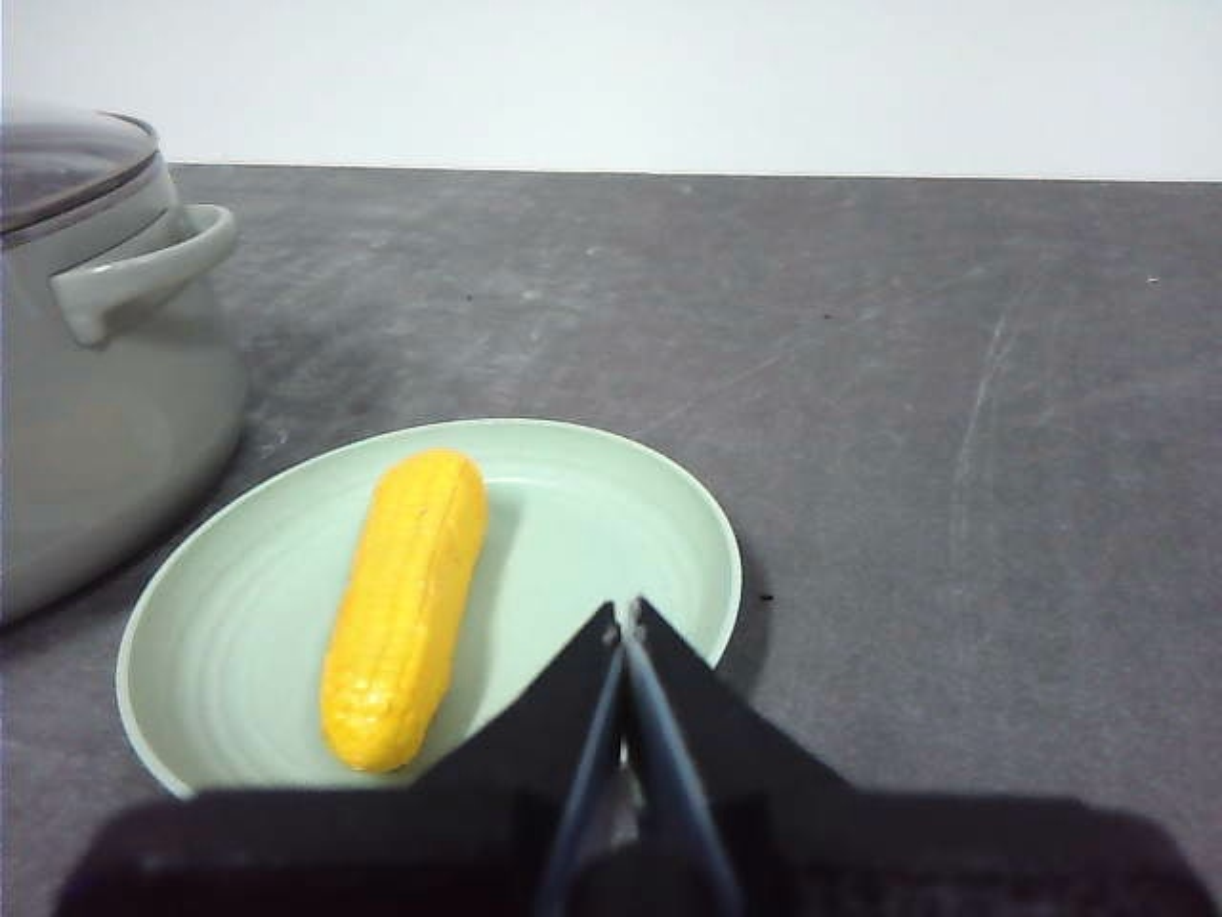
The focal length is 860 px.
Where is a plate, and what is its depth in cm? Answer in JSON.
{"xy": [596, 520], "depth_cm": 34.0}
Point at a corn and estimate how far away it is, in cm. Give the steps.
Pixel: (388, 660)
Edges: (346, 593), (459, 625)
Size in the image = √((459 − 346)² + (625 − 593)²) = 117 px
Physical size ≈ 3.6 cm
Distance = focal length × physical size ÷ size in the image = 860 × 3.6 ÷ 117 = 26.5 cm
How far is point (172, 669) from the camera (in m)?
0.277
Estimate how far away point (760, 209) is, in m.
0.672
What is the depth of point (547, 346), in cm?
49.2
